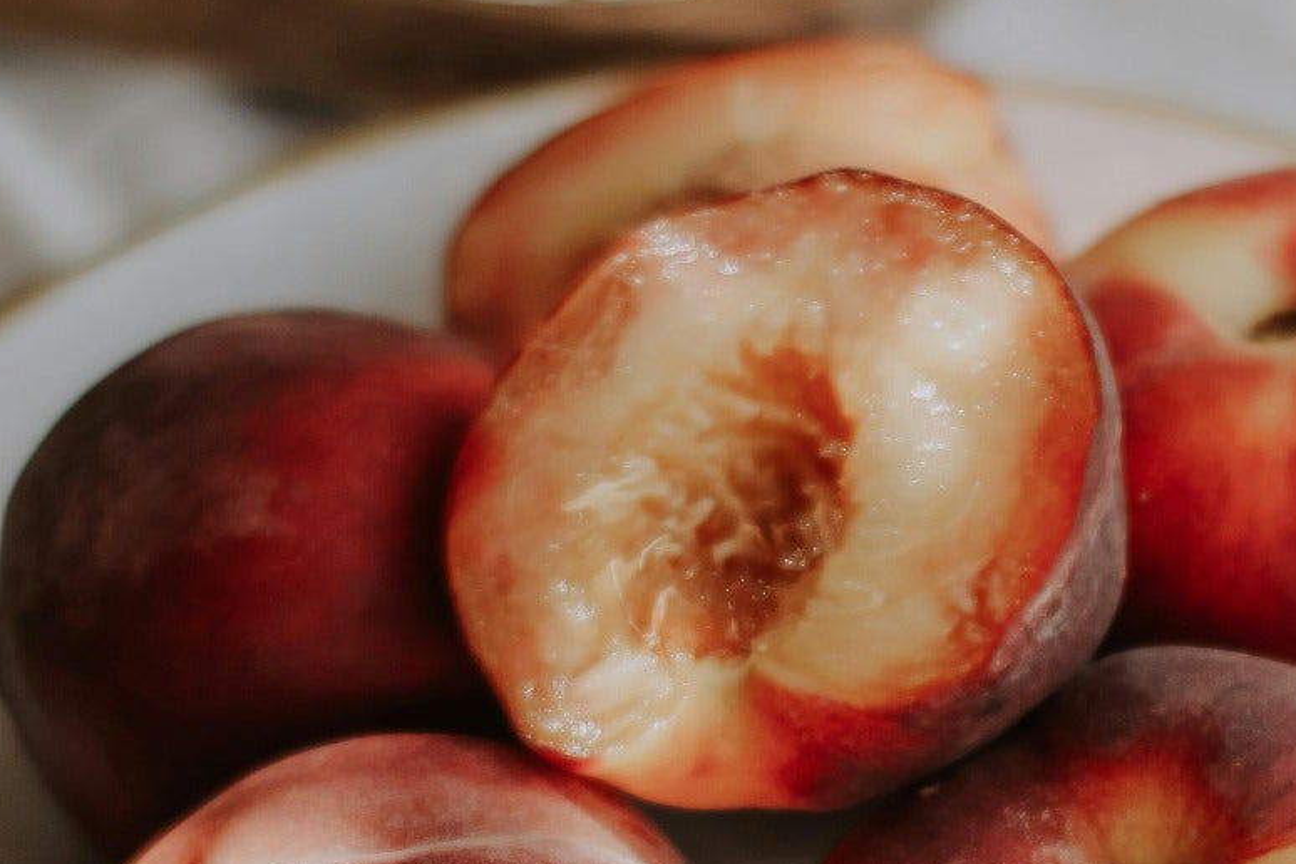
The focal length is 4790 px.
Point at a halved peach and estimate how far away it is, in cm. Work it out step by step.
Location: (794, 494)
Edges: (491, 670), (1089, 334)
Span in the image = √((1089 - 491)² + (670 - 334)²) = 686 px
Physical span ≈ 6.1 cm
Depth = focal length × physical span / span in the image = 4790 × 6.1 / 686 = 42.6 cm
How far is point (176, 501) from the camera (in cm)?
43.7
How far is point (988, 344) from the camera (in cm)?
41.6
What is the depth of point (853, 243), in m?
0.421
